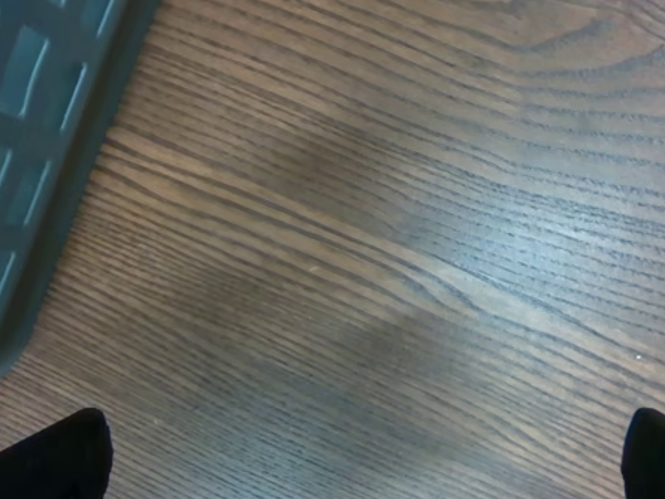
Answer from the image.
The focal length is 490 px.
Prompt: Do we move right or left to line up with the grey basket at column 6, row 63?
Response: left

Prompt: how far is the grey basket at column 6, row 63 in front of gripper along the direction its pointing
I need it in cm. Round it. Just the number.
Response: 8

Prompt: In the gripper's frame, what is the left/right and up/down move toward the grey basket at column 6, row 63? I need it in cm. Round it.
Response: left: 10, up: 6

